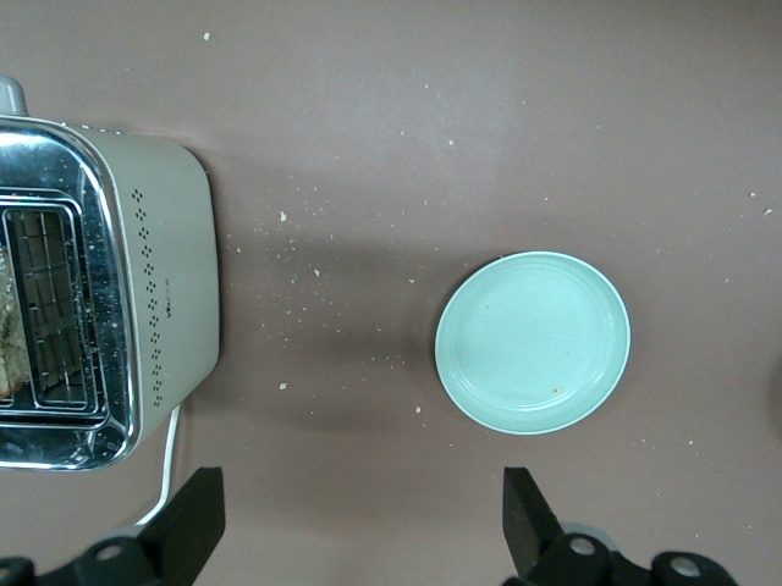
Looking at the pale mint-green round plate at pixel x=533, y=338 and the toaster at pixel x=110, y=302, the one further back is the pale mint-green round plate.
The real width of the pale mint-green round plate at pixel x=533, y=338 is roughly 201 millimeters.
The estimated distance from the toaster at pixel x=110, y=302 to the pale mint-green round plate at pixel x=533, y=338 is 387 millimeters.
